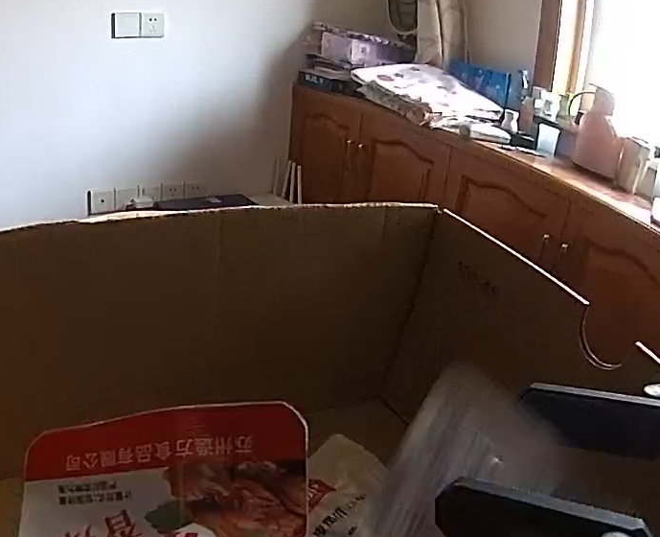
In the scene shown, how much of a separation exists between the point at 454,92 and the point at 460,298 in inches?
60.82

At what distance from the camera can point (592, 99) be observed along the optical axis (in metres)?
1.469

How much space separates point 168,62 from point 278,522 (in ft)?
6.210

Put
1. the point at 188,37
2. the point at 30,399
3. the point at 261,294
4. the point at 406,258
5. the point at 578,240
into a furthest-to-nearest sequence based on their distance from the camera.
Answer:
1. the point at 188,37
2. the point at 578,240
3. the point at 406,258
4. the point at 261,294
5. the point at 30,399

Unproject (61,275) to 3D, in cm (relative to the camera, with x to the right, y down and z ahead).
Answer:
(-10.3, 0.0, 21.3)

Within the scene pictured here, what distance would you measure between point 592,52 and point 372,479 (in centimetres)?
184.3

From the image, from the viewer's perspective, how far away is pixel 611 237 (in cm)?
121.7

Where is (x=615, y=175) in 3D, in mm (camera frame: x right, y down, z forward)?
(789, -287, 1469)

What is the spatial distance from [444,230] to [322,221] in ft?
0.241

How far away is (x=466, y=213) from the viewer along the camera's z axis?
1.572m

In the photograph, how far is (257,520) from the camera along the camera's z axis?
4.29 inches

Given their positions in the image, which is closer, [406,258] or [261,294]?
[261,294]

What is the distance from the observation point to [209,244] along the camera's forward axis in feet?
0.802

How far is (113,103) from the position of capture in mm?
1741

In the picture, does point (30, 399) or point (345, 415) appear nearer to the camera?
point (30, 399)

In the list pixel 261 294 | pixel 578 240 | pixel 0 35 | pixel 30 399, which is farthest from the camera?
pixel 0 35

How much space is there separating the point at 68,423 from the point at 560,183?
1294 mm

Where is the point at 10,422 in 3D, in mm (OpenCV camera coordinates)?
(-138, 64, 222)

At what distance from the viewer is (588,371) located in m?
0.238

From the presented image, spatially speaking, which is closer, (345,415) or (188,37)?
(345,415)

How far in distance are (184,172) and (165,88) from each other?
12.28 inches

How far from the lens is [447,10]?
181.1cm

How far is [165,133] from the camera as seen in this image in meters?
1.891
